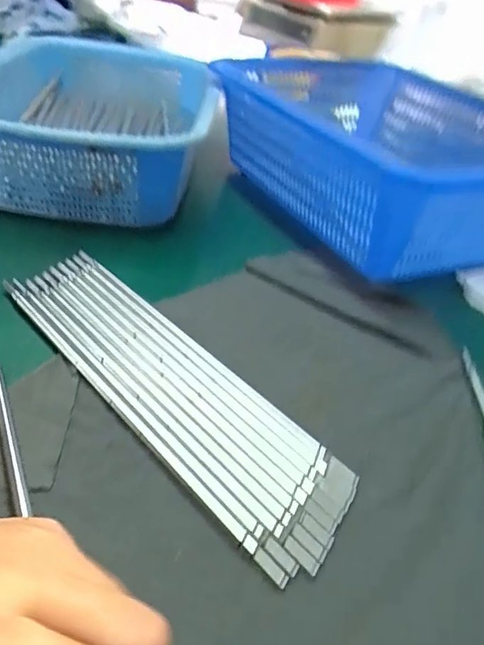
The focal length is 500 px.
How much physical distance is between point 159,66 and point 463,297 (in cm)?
45.2

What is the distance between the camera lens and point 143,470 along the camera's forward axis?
10.18 inches

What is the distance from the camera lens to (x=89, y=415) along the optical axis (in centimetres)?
27.9

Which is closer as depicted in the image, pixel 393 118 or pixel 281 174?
pixel 281 174

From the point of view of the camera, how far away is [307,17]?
947 mm

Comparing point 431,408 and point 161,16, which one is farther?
point 161,16

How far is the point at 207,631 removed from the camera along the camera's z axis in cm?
19.8

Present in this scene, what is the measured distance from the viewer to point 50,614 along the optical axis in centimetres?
12.8

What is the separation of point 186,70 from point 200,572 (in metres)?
0.583

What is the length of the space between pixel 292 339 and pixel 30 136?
0.255 m

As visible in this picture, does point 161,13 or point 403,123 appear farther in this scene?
point 161,13

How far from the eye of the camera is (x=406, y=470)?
286mm

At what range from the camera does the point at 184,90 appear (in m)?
0.627

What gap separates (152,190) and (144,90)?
271mm

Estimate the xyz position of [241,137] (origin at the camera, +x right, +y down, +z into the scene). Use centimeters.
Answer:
(-0.2, -19.4, 56.1)

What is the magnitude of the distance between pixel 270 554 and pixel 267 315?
0.192 meters

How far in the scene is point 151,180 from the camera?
0.426 meters

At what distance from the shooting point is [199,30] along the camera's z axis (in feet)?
3.402

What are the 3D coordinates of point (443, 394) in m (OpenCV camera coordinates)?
(0.134, 0.050, 0.347)

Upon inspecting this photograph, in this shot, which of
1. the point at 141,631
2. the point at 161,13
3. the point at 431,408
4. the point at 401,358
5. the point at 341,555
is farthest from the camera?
the point at 161,13

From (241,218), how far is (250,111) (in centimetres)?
11.2

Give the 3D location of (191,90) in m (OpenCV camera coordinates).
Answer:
(-0.061, -0.266, 0.611)

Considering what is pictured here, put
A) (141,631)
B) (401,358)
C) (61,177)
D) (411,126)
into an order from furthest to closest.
(411,126), (61,177), (401,358), (141,631)
